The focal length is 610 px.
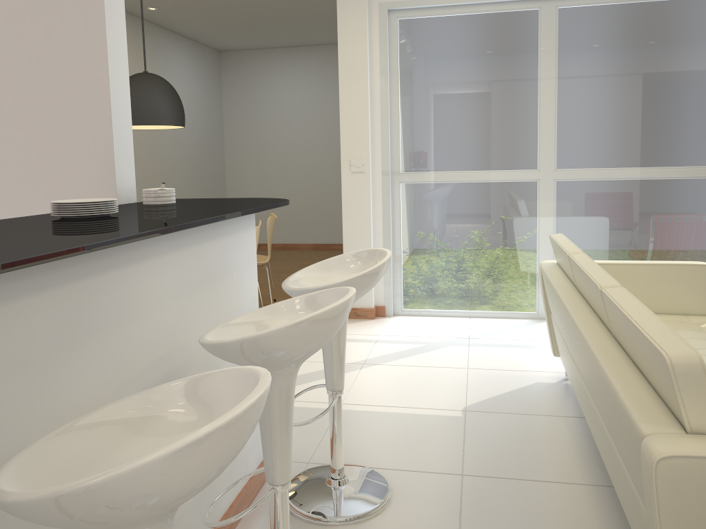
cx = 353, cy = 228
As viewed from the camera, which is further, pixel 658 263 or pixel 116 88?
pixel 658 263

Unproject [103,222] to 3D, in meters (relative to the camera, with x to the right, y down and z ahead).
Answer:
(-0.73, -0.02, 1.79)

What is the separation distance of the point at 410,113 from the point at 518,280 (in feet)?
5.60

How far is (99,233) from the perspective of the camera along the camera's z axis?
151 cm

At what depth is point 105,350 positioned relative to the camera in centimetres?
153

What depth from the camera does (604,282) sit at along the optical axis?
2.20 metres

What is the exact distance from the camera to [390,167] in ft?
17.4

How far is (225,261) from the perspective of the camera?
2260mm

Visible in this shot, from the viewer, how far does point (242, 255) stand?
7.94 ft

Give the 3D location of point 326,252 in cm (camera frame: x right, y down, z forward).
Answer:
(-41, 37, 948)

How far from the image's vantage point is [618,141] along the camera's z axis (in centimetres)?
495

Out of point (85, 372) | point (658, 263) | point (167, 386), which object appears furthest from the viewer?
point (658, 263)

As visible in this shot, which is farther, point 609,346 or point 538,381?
point 538,381

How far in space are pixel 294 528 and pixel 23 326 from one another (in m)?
1.48

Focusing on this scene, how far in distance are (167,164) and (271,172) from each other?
207cm

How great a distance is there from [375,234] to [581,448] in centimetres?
281

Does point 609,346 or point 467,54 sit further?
point 467,54

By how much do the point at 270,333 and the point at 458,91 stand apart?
4.07 m

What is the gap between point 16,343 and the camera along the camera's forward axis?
1.24 m

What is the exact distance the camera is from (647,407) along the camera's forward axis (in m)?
1.53

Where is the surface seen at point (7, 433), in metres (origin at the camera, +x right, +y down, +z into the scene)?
(-0.69, 0.41, 1.21)

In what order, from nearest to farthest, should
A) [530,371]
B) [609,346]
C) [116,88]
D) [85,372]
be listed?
[85,372] → [609,346] → [116,88] → [530,371]

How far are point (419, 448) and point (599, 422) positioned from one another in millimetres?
968
